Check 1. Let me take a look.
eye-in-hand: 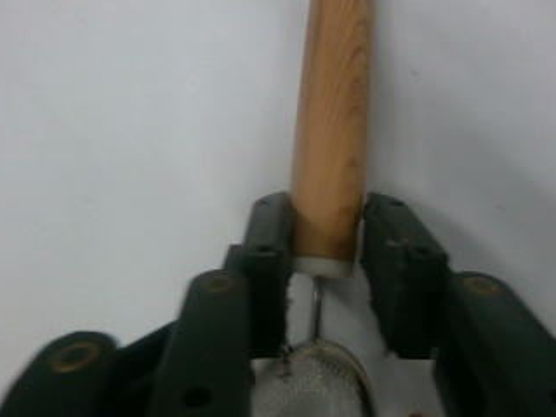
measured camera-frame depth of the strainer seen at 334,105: 93 mm
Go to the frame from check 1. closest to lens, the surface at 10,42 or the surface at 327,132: the surface at 327,132
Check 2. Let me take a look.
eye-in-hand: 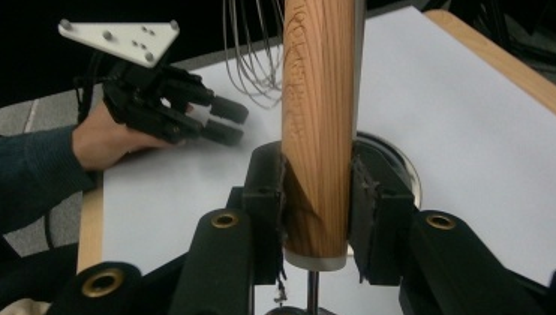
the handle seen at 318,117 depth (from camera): 92 mm
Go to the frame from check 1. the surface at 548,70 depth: 113 mm
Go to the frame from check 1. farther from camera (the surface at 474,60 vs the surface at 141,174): the surface at 141,174
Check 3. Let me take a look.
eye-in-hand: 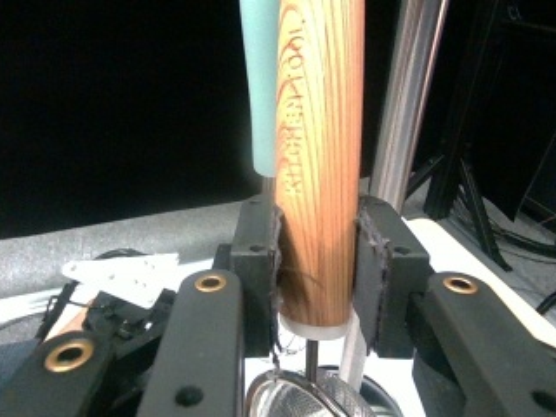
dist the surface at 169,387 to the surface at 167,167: 1273 mm
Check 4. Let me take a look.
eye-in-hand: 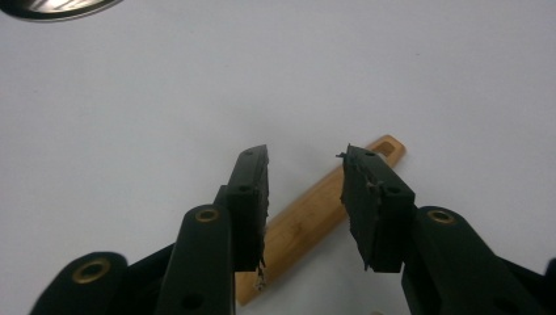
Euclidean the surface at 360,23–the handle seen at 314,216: 171 mm
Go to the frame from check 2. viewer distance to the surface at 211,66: 483 mm
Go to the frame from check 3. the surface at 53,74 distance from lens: 977 mm
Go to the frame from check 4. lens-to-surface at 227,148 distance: 177 mm
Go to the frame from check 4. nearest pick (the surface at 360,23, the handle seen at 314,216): the handle seen at 314,216
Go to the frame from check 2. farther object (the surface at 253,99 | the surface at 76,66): the surface at 76,66
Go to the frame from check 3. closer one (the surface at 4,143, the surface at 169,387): the surface at 169,387
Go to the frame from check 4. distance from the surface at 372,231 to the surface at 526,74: 206 mm
